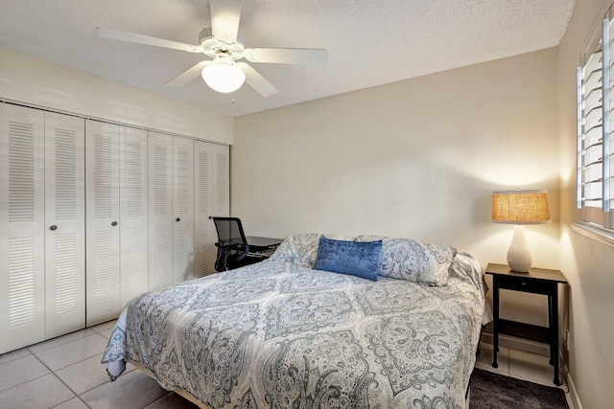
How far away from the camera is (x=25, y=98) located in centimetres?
247

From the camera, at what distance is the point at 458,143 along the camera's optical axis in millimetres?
2680

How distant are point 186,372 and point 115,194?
2299 millimetres

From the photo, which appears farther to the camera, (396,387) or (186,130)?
(186,130)

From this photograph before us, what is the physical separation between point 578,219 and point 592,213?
273mm

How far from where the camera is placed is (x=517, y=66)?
95.9 inches

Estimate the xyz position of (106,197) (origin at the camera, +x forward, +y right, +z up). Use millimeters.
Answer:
(3029, -2039, 68)

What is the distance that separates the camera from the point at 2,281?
241 centimetres

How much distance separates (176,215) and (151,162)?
0.69 meters

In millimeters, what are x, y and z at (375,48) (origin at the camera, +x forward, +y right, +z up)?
(2332, 538, 1227)

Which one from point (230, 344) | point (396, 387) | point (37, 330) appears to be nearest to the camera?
point (396, 387)

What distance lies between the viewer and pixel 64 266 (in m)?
2.75

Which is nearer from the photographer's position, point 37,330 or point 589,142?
point 589,142

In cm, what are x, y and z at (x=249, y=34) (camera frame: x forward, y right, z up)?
(212, -41, 122)

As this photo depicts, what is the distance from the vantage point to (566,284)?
2143 mm

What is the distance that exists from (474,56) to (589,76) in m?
1.06

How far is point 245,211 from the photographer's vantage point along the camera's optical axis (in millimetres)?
4195

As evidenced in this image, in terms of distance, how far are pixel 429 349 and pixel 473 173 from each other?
6.23 ft

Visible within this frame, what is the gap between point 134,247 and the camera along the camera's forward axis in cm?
327

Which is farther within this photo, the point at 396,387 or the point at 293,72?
the point at 293,72

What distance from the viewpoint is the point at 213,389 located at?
1.39m

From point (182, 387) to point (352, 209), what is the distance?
2222 mm

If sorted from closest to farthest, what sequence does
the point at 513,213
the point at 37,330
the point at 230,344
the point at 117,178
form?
the point at 230,344 → the point at 513,213 → the point at 37,330 → the point at 117,178
